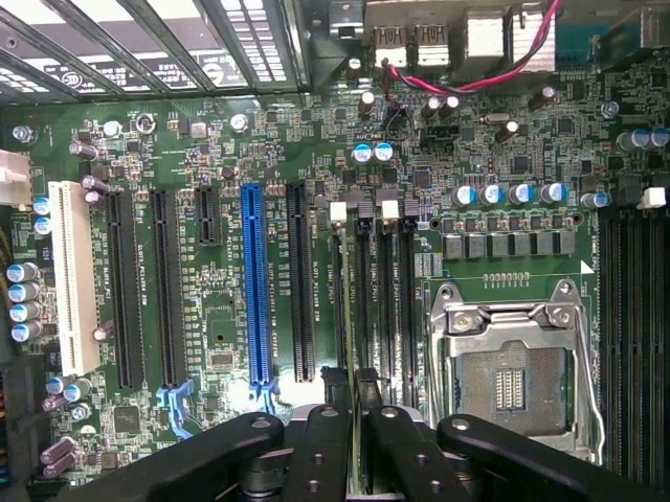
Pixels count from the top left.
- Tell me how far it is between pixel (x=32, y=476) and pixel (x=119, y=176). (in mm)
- About 141 mm.
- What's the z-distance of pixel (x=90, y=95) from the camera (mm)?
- About 184 mm.
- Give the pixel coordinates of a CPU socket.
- (x=513, y=366)
